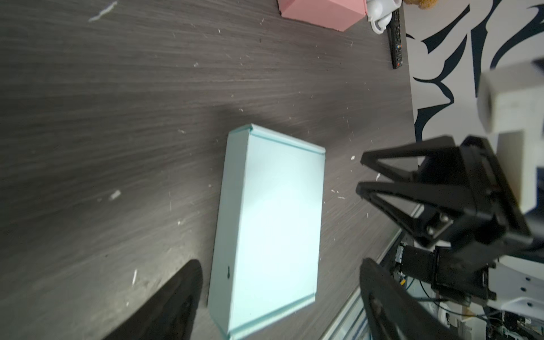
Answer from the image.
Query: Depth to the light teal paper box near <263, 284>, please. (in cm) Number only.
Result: 15.4
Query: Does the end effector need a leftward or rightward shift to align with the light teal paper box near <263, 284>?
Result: left
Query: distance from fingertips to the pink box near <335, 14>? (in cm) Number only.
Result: 30.7
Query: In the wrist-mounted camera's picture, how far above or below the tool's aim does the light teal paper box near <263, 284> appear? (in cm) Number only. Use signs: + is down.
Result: 6.3
